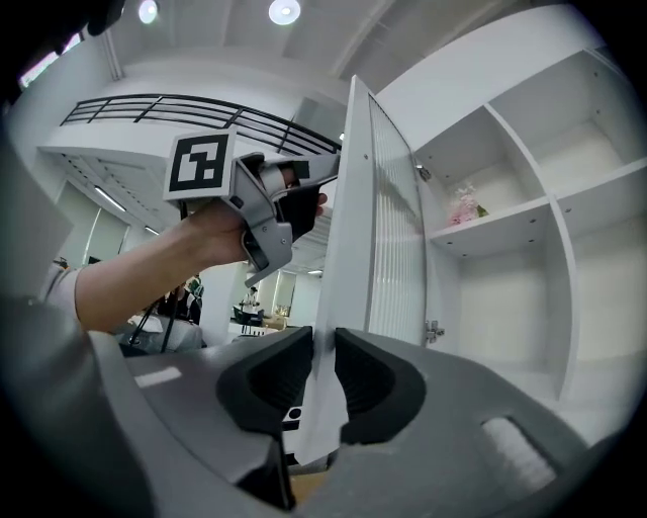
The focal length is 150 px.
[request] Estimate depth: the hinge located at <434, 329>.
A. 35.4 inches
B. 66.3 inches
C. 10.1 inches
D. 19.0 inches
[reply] C
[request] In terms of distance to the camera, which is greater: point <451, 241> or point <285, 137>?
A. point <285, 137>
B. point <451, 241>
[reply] A
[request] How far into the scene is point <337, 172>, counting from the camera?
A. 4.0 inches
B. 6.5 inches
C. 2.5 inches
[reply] B
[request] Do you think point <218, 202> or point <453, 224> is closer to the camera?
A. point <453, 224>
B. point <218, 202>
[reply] B
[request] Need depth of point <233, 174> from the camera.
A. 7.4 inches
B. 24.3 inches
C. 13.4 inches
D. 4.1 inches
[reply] D
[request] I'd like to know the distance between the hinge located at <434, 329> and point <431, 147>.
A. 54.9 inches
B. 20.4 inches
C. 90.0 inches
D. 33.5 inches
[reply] B
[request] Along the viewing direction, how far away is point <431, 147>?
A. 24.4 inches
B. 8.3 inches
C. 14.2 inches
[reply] C
